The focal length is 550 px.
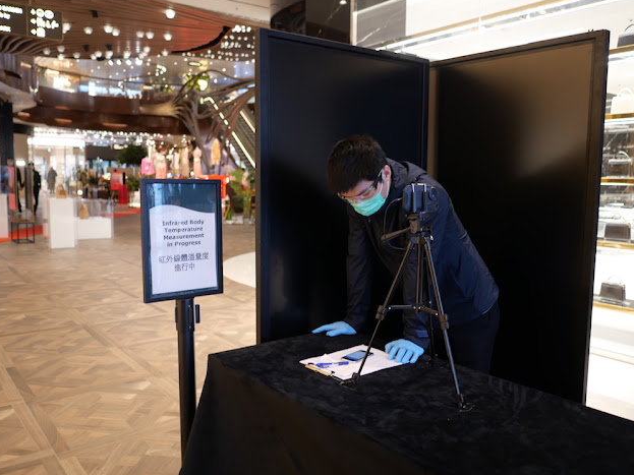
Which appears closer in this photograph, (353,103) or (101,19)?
(353,103)

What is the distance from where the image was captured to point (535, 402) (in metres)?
1.43

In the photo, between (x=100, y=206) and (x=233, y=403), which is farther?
(x=100, y=206)

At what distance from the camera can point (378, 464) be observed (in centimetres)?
119

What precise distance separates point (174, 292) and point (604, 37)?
1911mm

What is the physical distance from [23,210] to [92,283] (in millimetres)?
12040

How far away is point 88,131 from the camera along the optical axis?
26238 millimetres

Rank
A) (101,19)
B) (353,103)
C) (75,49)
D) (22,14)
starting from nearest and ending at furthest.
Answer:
(353,103) < (22,14) < (101,19) < (75,49)

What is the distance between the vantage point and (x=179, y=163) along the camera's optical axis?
21253 mm

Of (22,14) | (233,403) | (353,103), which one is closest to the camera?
(233,403)

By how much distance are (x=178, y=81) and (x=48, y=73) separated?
5.37 m

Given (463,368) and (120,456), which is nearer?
(463,368)

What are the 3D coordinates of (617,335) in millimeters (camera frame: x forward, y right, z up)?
(3121, 1691, -550)

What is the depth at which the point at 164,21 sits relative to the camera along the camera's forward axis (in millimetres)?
9015

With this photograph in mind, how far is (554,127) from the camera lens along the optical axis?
2.40 meters

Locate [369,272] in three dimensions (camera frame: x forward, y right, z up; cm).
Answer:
(205, 20, -13)

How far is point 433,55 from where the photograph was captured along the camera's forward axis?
10.7ft

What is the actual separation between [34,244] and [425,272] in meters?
10.2

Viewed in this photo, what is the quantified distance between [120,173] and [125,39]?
1597 centimetres

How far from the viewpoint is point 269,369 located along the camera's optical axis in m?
1.66

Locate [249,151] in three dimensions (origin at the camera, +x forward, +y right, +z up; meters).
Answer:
(21.30, -2.58, 3.32)

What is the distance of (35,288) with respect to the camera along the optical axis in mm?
6206

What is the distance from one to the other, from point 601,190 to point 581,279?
3.54 feet
